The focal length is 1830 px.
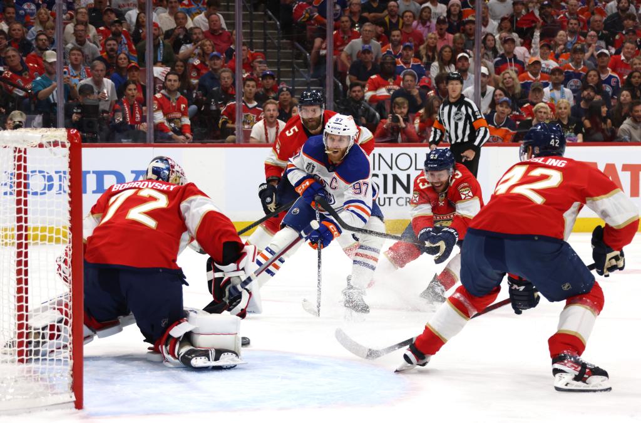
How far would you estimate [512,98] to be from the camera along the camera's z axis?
16672 mm

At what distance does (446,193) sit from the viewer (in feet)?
31.5

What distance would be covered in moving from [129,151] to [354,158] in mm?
6272

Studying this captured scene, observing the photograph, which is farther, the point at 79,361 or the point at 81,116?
the point at 81,116

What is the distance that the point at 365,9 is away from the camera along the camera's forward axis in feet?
53.9

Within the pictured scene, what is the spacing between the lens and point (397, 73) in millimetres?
16375

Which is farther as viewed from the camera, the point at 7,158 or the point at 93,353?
the point at 93,353

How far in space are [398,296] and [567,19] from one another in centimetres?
836

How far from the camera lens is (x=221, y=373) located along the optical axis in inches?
263

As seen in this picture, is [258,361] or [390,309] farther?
[390,309]

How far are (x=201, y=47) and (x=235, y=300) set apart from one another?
29.3 feet

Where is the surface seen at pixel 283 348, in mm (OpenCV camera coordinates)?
(-157, 576, 7719)

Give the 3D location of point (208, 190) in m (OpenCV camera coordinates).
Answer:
(-0.97, -0.18, 15.76)

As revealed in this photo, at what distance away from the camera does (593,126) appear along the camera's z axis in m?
16.9

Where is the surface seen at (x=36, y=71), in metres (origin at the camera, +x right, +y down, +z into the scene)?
(-2.27, -1.12, 14.62)

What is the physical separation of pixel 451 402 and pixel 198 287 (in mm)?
5185

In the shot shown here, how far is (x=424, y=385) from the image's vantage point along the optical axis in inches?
252

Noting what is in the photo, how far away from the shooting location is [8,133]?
18.0 ft

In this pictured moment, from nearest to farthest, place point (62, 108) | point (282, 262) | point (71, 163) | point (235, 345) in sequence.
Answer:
point (71, 163) < point (235, 345) < point (282, 262) < point (62, 108)

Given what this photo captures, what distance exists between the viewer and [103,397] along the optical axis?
5.93 meters

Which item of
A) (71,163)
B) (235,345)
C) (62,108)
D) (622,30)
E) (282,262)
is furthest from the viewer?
(622,30)

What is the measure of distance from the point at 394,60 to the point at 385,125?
0.63m

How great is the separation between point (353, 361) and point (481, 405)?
1.40 meters
